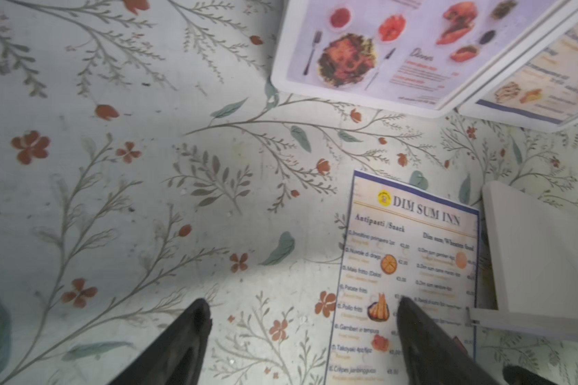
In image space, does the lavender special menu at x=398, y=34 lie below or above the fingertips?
Above.
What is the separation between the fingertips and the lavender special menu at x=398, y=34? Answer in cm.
15.0 cm.
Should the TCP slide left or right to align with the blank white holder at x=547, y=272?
Right.
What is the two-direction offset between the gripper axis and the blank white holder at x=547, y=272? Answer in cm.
25.3 cm to the right, then 9.9 cm down.
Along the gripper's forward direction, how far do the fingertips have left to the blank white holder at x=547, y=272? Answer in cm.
10.7 cm.
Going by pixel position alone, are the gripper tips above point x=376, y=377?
Yes.
